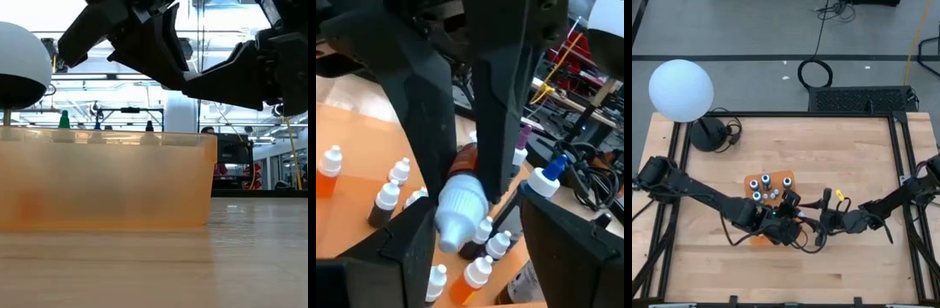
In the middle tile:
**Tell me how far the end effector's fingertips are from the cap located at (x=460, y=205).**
2.0 centimeters

